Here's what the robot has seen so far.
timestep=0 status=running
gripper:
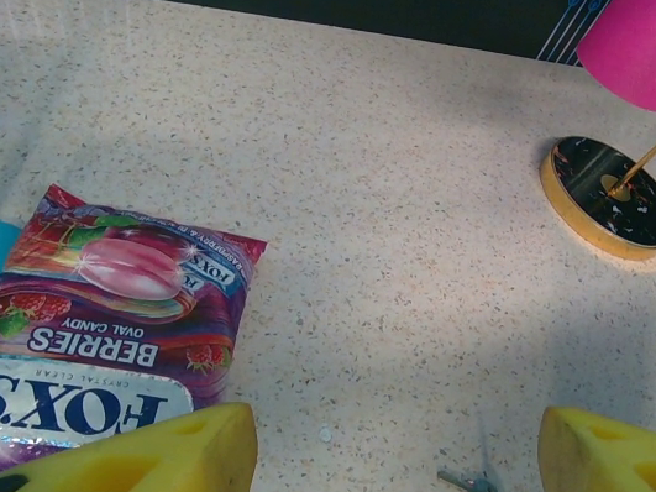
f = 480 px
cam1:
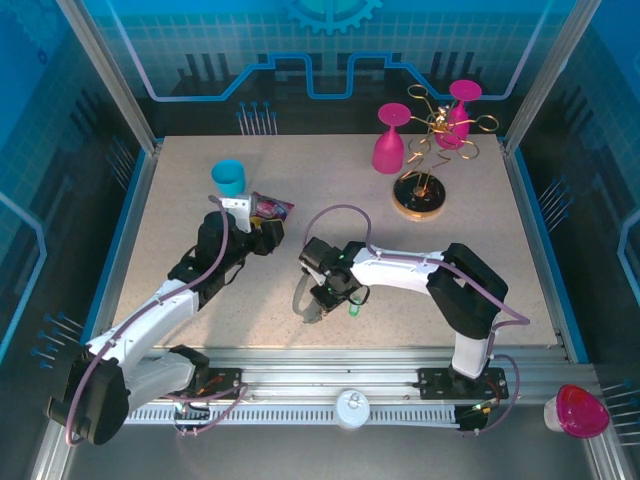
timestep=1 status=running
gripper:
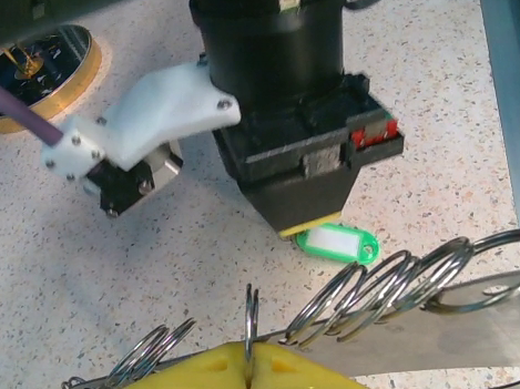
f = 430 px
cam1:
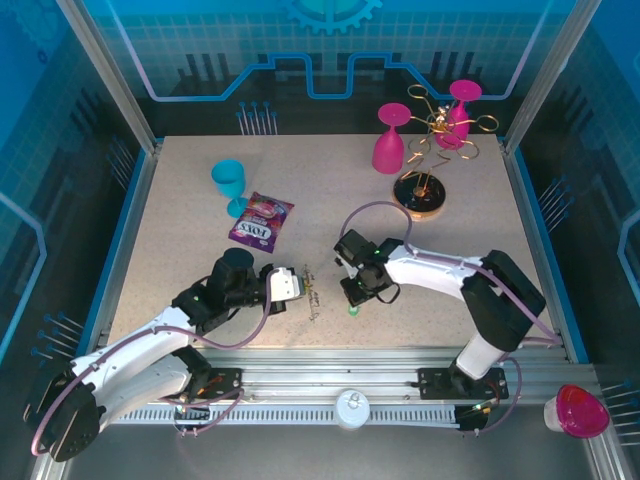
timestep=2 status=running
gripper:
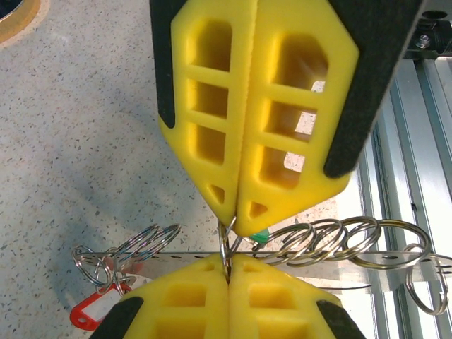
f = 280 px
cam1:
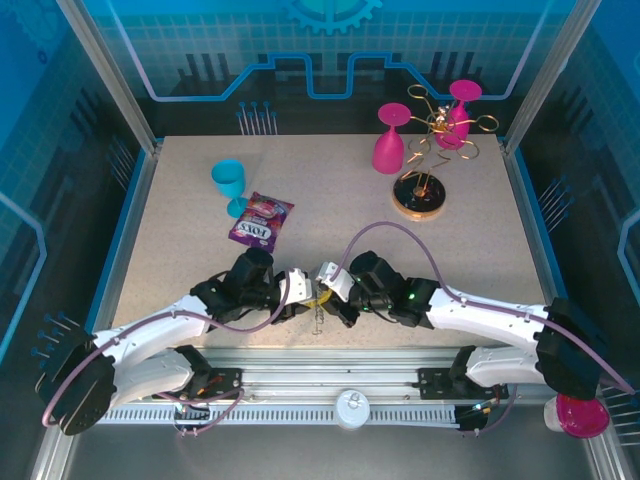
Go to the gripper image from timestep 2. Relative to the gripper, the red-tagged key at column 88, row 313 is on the left.
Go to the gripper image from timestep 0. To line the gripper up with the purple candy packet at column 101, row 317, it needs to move 5.7 inches to the left.
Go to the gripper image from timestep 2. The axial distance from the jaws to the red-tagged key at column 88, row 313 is 2.0 inches.
